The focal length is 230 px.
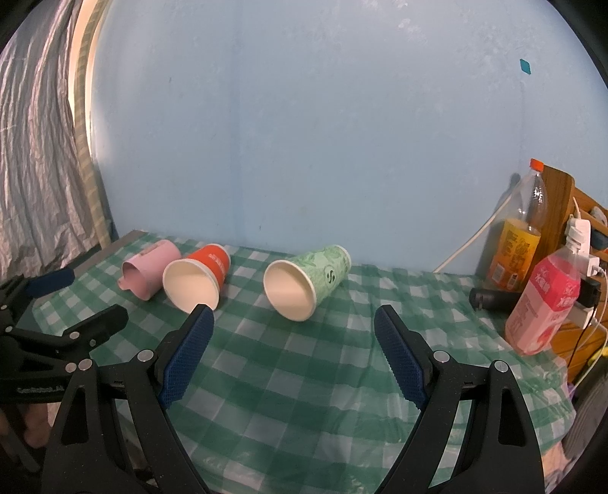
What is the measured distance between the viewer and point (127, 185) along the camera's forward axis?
1.698 feet

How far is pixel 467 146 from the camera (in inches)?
11.60

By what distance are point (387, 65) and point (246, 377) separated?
1.588 feet

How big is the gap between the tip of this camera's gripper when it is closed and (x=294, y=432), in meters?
0.14

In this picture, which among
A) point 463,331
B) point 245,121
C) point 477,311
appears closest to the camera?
point 463,331

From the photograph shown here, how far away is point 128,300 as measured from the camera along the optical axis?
0.32 m

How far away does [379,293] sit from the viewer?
1.181 ft

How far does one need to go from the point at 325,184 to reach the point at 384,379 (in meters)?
0.32

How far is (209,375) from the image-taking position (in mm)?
223

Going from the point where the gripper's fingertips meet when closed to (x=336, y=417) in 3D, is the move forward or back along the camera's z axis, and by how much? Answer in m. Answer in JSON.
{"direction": "forward", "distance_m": 0.054}

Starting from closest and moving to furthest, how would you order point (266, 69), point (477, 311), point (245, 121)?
point (477, 311)
point (266, 69)
point (245, 121)

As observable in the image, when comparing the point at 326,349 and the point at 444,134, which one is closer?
the point at 326,349

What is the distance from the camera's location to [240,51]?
1.021 ft

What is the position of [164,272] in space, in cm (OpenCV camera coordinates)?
(-18.1, 3.5, 28.8)

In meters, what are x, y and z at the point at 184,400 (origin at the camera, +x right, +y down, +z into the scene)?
(-0.117, 0.162, 0.189)

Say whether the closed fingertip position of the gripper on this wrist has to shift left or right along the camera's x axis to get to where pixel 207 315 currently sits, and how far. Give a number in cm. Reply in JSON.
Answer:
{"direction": "left", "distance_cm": 4.3}

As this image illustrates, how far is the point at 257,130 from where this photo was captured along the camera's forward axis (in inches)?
15.05

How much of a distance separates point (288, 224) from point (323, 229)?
0.07m

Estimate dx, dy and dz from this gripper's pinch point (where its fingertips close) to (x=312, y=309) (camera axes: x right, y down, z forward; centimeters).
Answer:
(2.0, 3.9, 15.0)

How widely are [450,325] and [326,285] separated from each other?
0.20 m

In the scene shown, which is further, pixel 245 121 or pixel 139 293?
pixel 245 121

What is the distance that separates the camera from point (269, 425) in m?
0.18

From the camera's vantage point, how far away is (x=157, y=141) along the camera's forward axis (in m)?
0.44

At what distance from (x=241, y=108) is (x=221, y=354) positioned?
0.40 meters

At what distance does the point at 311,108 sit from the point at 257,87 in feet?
0.35

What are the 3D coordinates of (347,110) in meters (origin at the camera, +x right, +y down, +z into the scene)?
(0.085, -0.224, 0.329)

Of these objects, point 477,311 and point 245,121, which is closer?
point 477,311
